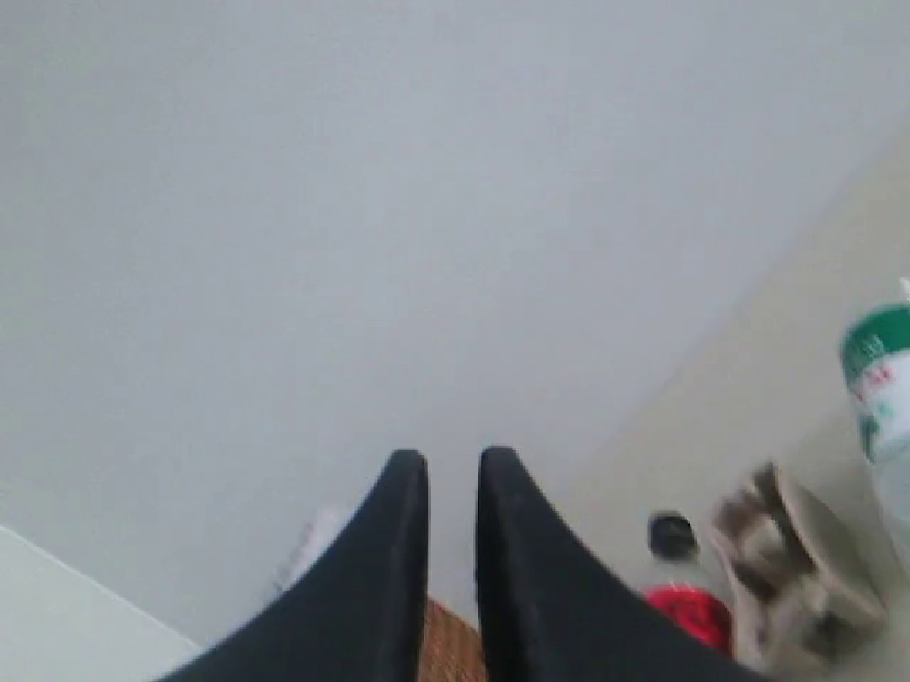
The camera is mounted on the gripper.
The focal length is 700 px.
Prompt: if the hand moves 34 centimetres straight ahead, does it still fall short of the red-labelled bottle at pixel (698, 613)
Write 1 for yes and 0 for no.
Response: 0

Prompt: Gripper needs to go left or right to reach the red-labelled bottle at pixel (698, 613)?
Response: Right

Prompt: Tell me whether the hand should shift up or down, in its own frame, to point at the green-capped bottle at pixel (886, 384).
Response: Down

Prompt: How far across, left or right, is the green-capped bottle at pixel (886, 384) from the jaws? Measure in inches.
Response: Right 8.3 inches

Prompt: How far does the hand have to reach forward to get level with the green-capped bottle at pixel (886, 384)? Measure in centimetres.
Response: 20.2 centimetres

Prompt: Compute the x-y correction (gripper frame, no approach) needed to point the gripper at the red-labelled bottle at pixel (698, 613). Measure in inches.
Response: Right 5.7 inches / down 9.2 inches

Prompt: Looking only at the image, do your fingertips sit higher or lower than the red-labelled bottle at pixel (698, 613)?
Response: Higher

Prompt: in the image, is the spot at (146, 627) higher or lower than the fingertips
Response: Lower

